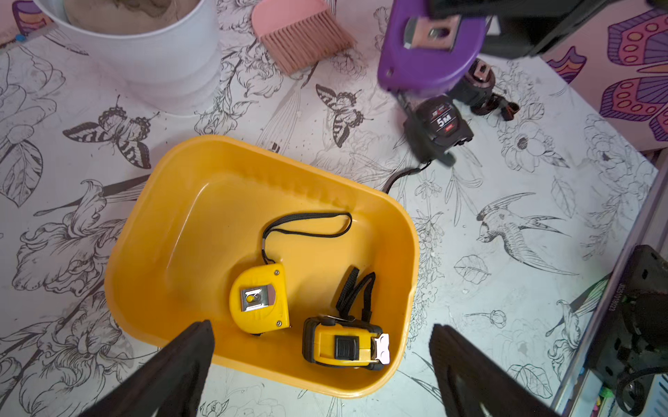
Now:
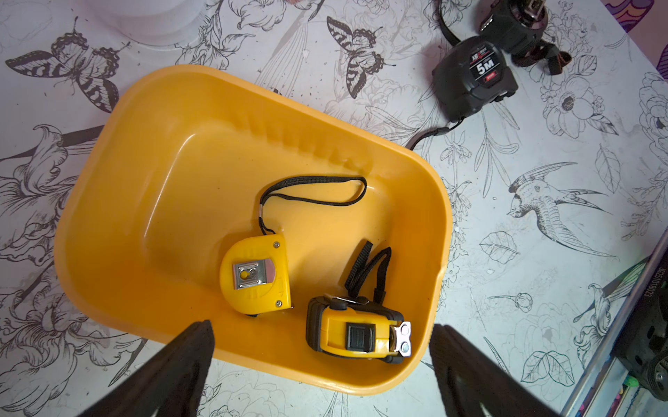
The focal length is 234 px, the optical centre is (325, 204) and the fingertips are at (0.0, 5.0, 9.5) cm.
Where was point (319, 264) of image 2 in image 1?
[313, 288]
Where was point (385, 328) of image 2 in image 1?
[367, 339]
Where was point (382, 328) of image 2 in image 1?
[365, 340]
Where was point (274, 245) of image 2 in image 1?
[274, 272]
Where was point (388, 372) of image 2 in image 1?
[371, 378]
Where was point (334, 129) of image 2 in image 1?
[321, 177]
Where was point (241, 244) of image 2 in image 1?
[247, 272]
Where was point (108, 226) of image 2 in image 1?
[142, 260]
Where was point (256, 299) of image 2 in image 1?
[259, 320]
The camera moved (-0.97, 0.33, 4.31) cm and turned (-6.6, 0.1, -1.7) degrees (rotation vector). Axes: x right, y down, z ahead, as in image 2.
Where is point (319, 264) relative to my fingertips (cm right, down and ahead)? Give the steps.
Same point in image 1: (313, 288)
Lens distortion: small
With the camera's turn undone = (313, 288) rotated by (6.6, -0.1, 1.7) degrees = (311, 258)
Shift in x = 311 - 319 = -8 px, too small to triangulate
Depth: about 21.6 cm
Right of the camera: about -0.6 cm
Down from the camera: about 5.1 cm
From the fingertips = (right, down, depth) - fingertips = (-0.6, 5.1, 21.6) - (0.0, 5.0, 9.5) = (-0.6, 0.1, 12.1) cm
Would closing now pinch that exact spot? no
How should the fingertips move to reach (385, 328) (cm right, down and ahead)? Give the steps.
Same point in image 1: (367, 339)
Lens distortion: small
With the camera's turn undone = (367, 339) rotated by (6.6, -0.1, 1.7) degrees = (361, 306)
Shift in x = 361 - 385 = -24 px
Pixels from centre = 361 - 325 = 36 px
Depth = (focal length * move right - pixels from centre * move ahead) / shift = (234 * (-0.97) - 36 * 4.31) / (-24) = (-226.98 - 155.16) / (-24) = -382.14 / (-24) = 15.9 cm
Right of the camera: about 4.1 cm
Down from the camera: about 7.9 cm
From the fingertips = (right, down, depth) - fingertips = (4.1, 7.9, 15.9) - (0.0, 5.0, 9.5) = (4.1, 2.9, 6.4) cm
Would closing now pinch that exact spot? no
